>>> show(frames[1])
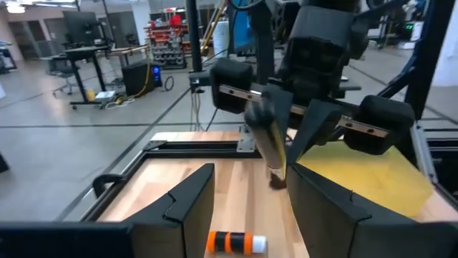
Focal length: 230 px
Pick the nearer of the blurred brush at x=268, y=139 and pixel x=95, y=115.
Pretty sure it's the blurred brush at x=268, y=139.
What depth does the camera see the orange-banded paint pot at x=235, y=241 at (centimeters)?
It's about 39cm away.
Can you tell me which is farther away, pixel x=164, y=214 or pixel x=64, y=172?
That would be pixel x=64, y=172.
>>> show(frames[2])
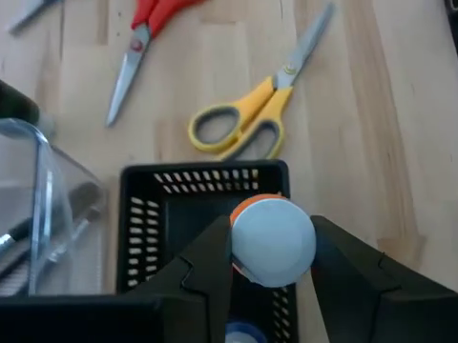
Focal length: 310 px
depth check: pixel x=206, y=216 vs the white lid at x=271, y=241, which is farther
Probably pixel x=206, y=216.
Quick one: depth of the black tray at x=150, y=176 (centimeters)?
I'd estimate 22cm.
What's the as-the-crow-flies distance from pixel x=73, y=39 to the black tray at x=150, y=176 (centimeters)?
Around 18cm.
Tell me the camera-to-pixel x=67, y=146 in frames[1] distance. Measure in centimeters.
Roughly 277cm from the viewpoint.
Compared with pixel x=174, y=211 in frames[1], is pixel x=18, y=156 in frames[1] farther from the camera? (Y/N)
Y
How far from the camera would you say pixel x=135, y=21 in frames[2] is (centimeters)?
29cm, roughly.
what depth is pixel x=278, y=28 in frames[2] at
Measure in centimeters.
29cm, roughly.
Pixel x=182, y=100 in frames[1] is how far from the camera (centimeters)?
Pixel x=182, y=100 in frames[1] sits about 400cm away.
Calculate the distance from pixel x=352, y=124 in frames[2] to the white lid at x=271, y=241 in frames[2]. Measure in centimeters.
approx 20cm
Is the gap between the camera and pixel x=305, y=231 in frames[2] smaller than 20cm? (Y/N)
Y
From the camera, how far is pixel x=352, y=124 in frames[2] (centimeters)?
Depth: 26cm.
